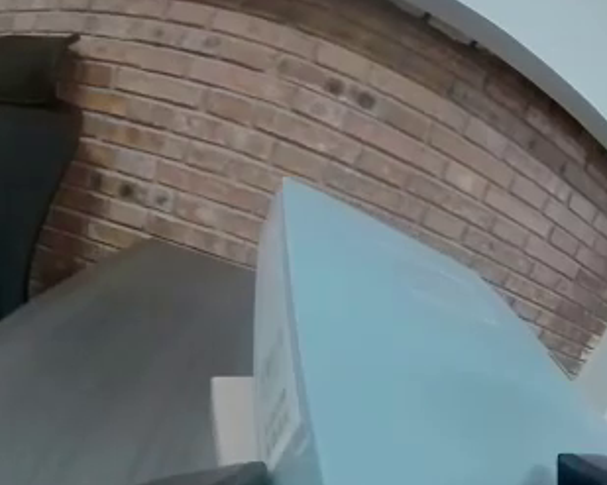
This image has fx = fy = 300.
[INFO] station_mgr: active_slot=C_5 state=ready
Tell me: the point at <338, 118> or the point at <303, 407>, which is nearer the camera?
The point at <303, 407>
In this image, which is closer: the spot at <403, 464> or the point at <272, 130>?
The spot at <403, 464>
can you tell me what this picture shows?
A close-up of a light blue box-like object with a pale side, in front of a grey surface and a brown brick wall, with dark gripper tips at the bottom edge.
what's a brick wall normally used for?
It's normally used to enclose or divide a space and hold up a structure.
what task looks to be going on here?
Handling a light blue box-like object.
Let me know the depth of the point at <441, 460>.
About 61 mm
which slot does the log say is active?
The active slot is C_5.
